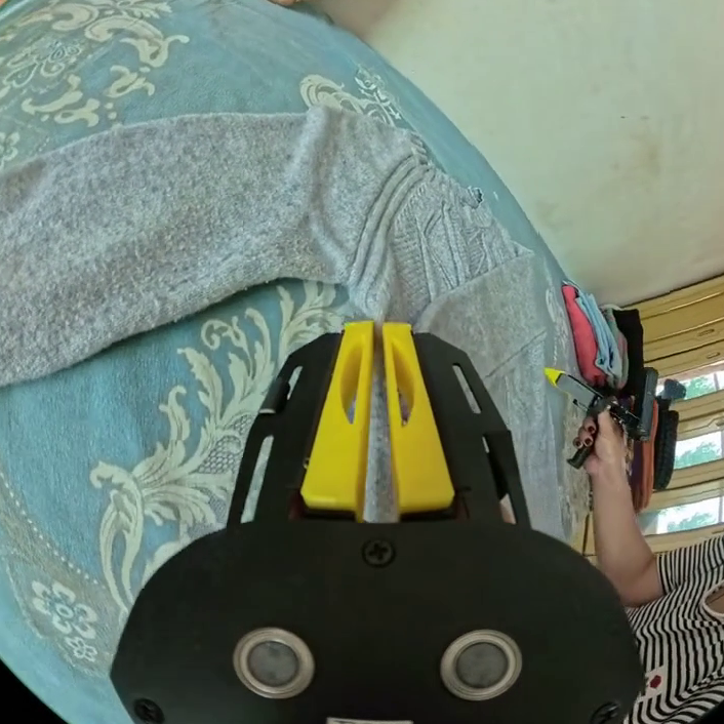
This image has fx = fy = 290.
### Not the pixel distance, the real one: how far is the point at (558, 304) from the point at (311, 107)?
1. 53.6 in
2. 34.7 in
1

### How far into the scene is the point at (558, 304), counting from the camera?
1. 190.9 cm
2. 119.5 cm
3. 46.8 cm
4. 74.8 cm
2

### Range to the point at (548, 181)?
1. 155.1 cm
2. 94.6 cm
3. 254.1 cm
2

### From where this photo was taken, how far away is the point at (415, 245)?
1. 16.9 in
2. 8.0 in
1

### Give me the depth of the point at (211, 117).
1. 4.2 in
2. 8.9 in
2

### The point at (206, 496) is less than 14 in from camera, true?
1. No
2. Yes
2

